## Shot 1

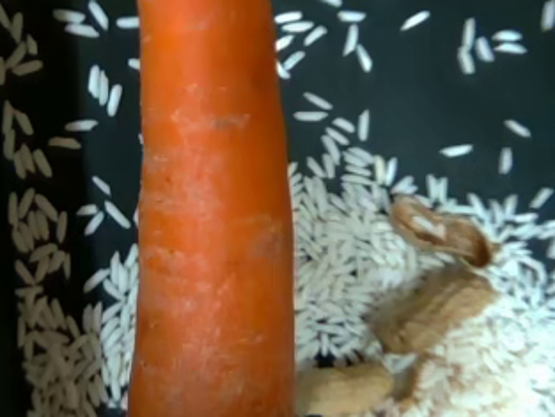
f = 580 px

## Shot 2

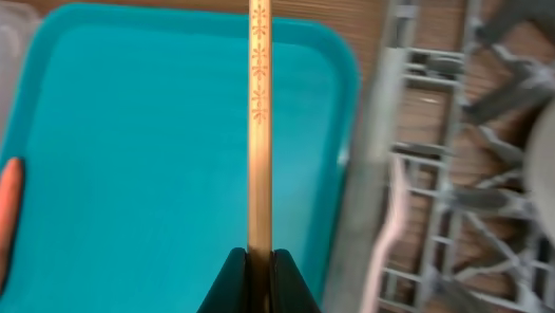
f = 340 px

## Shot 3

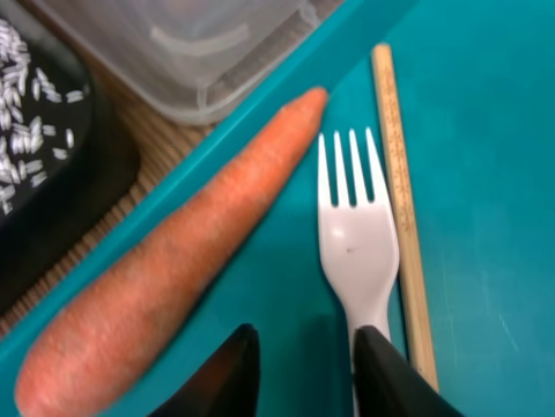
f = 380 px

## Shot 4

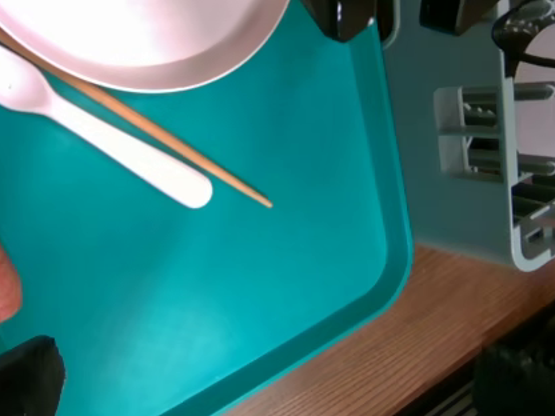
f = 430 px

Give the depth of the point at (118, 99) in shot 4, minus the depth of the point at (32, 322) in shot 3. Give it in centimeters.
12.0
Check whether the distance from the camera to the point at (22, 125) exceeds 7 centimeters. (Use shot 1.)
Yes.
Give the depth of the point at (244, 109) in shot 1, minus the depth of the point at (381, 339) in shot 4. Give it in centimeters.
-30.9
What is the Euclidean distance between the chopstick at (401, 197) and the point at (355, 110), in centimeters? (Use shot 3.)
3.8
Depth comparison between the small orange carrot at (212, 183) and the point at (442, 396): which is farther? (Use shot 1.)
point at (442, 396)
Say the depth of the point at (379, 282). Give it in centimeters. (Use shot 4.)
36.6
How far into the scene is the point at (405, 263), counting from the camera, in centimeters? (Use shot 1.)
14.0
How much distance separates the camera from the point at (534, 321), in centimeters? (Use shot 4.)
48.8
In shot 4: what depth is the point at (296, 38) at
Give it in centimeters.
28.9
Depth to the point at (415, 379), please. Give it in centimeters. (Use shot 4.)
42.0
